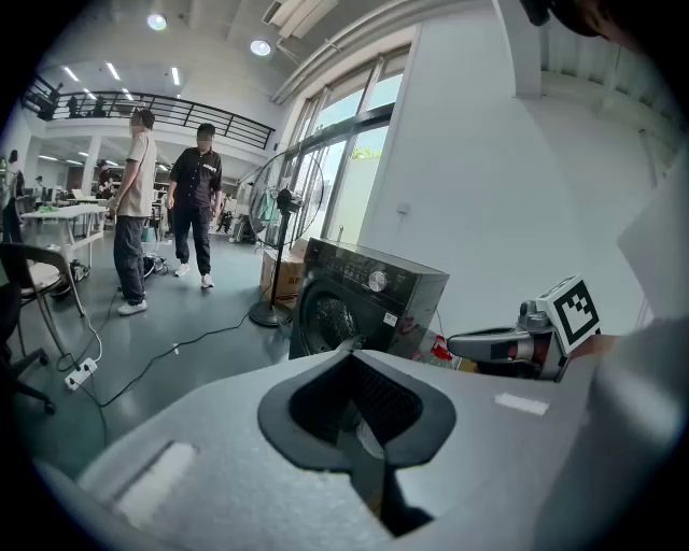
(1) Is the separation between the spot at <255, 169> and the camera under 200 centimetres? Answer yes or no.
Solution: No.
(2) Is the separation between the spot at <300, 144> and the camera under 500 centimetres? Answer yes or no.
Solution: Yes.
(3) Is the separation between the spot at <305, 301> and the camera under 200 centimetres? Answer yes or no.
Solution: Yes.
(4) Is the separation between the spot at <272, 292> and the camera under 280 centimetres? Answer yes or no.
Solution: Yes.
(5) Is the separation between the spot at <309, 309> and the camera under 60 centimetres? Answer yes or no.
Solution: No.
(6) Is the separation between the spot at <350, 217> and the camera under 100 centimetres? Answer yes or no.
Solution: No.
